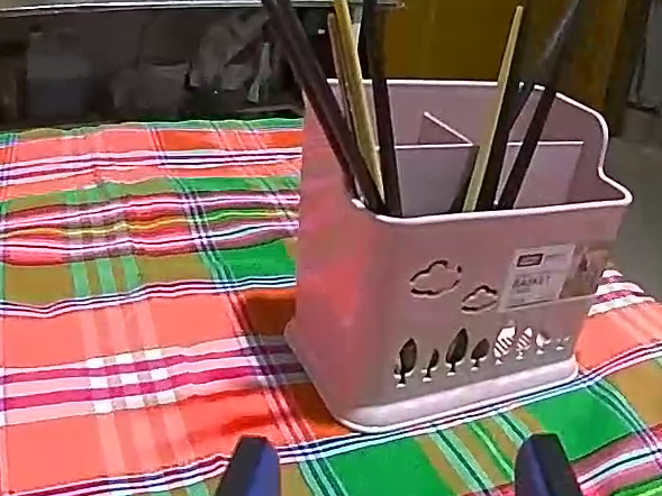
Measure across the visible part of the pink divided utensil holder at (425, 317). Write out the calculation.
Actual size ≈ 17.7 cm
Edges: (444, 419), (475, 83)
Size in the image = √((475 - 444)² + (419 - 83)²) = 337 px
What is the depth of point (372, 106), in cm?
25.9
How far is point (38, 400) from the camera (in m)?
0.29
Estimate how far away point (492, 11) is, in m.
1.72
